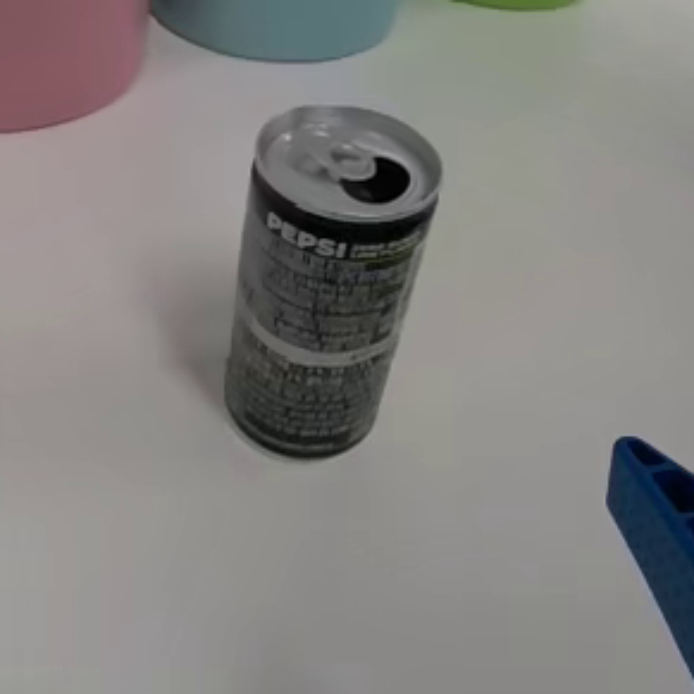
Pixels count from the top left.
**Question:** I'd like the real length of the can, please.
(a) 8.7 inches
(b) 2.2 inches
(c) 4.4 inches
**Answer:** c

**Question:** What distance separates the can from the camera?
(a) 16.9 inches
(b) 9.9 inches
**Answer:** b

**Question:** The can — how wide is it in reality?
(a) 2.0 inches
(b) 4.2 inches
(c) 0.9 inches
**Answer:** a

